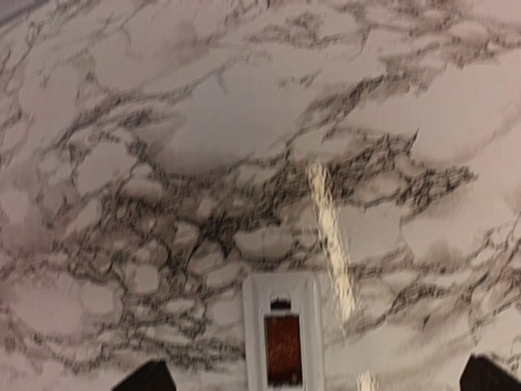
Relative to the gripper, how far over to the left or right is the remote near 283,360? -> 0.8 inches left
